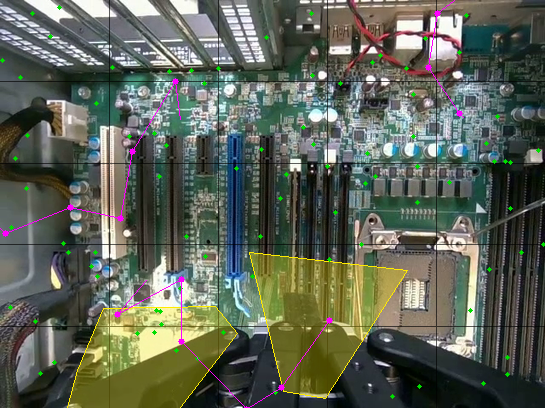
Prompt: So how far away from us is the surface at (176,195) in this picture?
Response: 21.7 centimeters

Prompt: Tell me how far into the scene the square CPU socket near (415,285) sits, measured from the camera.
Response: 21.2 centimeters

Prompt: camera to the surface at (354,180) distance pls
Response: 21.2 centimeters

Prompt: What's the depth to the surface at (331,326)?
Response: 11.4 centimeters

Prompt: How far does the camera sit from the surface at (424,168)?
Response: 20.6 centimeters

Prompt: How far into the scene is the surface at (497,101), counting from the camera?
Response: 20.1 centimeters

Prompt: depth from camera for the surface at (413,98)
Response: 20.5 centimeters

